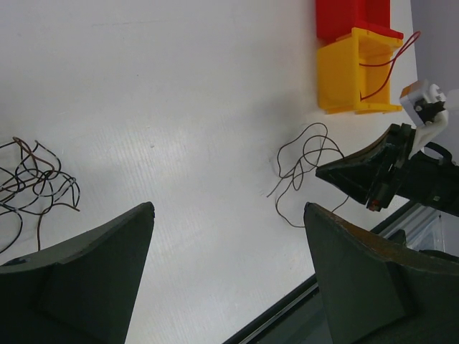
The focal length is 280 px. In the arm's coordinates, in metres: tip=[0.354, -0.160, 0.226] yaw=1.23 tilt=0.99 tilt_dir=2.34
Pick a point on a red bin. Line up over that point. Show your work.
Red bin: pixel (337, 16)
Going straight down, the gripper lands at: (128, 185)
Gap right in the picture ≈ 0.304 m
Gap up in the picture ≈ 0.254 m
Picture right, in the arm's axes = (cos(yaw), sin(yaw)) = (cos(1.23), sin(1.23)) = (0.334, 0.942)
Picture up, in the arm's axes = (-sin(yaw), cos(yaw)) = (-0.942, 0.334)
Move = gap right * picture right + gap up * picture up = 0.304 * (0.334, 0.942) + 0.254 * (-0.942, 0.334) = (-0.138, 0.371) m
Target = tip + move = (0.354, -0.160) + (-0.138, 0.371) = (0.216, 0.211) m
Length of the move = sqrt((-0.138)^2 + 0.371^2) = 0.396 m
Lined up to begin with (within 0.02 m)? 0.396 >= 0.02, so no
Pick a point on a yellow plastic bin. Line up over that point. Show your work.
Yellow plastic bin: pixel (345, 80)
Going straight down, the gripper lands at: (128, 185)
Gap right in the picture ≈ 0.311 m
Gap up in the picture ≈ 0.154 m
Picture right, in the arm's axes = (cos(yaw), sin(yaw)) = (cos(1.23), sin(1.23)) = (0.334, 0.942)
Picture up, in the arm's axes = (-sin(yaw), cos(yaw)) = (-0.942, 0.334)
Move = gap right * picture right + gap up * picture up = 0.311 * (0.334, 0.942) + 0.154 * (-0.942, 0.334) = (-0.041, 0.344) m
Target = tip + move = (0.354, -0.160) + (-0.041, 0.344) = (0.313, 0.184) m
Length of the move = sqrt((-0.041)^2 + 0.344^2) = 0.346 m
Lined up to begin with (within 0.02 m)? 0.346 >= 0.02, so no
